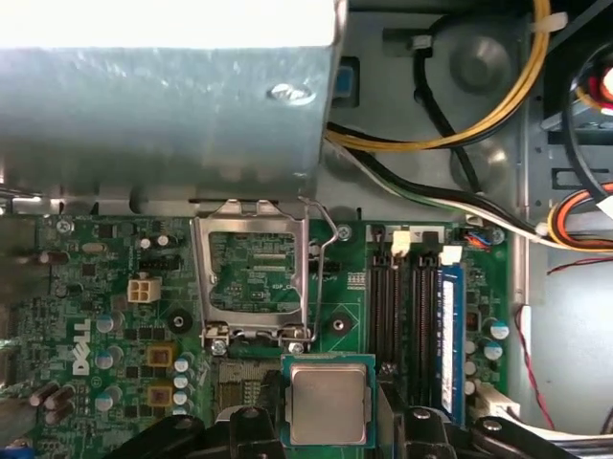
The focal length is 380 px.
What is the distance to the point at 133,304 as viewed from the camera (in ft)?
0.589

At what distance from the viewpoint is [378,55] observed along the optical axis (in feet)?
0.633

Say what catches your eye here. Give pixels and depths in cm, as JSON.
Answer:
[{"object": "green motherboard", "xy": [87, 288], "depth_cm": 18.0}, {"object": "grey power-supply box", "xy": [164, 106], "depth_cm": 5.7}, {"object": "cpu", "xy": [328, 403], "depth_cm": 14.8}]

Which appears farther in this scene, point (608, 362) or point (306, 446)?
point (608, 362)

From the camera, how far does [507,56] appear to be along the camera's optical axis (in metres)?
0.193

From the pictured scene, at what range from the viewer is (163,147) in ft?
0.274

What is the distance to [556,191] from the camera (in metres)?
0.184

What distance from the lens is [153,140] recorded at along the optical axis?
0.253ft

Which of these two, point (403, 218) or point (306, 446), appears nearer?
point (306, 446)

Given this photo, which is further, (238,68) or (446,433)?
(446,433)

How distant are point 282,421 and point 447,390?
0.070m

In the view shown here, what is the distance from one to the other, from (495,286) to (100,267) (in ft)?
0.621

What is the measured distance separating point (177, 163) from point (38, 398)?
14.1 cm

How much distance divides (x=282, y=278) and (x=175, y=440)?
94 millimetres

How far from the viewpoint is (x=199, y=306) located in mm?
180

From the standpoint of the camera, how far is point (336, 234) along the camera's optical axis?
15.9cm

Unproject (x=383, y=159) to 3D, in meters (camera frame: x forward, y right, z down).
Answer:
(0.191, 0.039, -0.038)

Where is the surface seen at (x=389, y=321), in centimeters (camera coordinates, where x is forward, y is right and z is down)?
(17.3, 3.8, 4.0)
